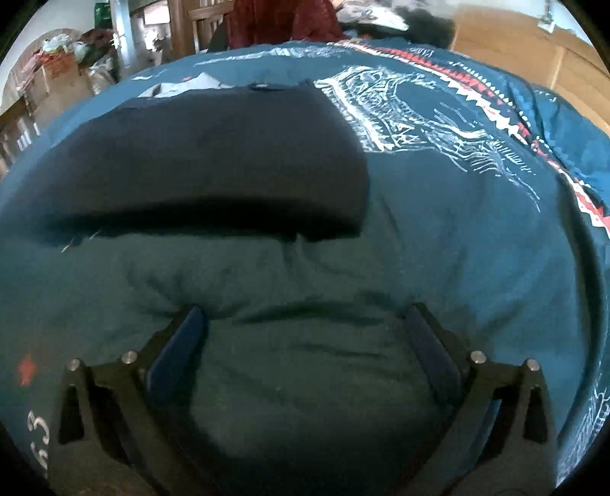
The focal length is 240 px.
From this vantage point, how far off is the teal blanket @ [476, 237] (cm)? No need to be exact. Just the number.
11
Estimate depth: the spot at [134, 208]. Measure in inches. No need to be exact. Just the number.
5
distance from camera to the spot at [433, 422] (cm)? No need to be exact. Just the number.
6
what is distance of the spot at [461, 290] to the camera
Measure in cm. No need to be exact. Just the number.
10
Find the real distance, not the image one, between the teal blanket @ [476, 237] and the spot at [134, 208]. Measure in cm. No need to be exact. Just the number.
21
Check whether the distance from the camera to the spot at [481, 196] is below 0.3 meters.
yes
